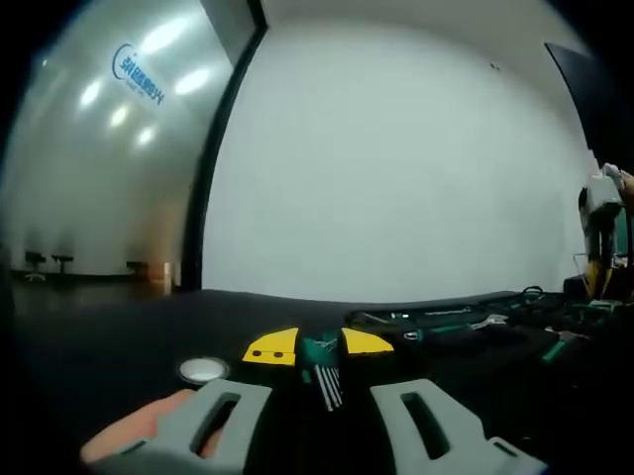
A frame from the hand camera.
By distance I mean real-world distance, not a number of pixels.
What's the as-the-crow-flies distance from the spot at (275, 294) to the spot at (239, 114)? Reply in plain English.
They're about 705 millimetres apart.

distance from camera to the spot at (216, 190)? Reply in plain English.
I'd estimate 663 millimetres.

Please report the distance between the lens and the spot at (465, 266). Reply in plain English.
The spot at (465, 266) sits about 616 millimetres away.

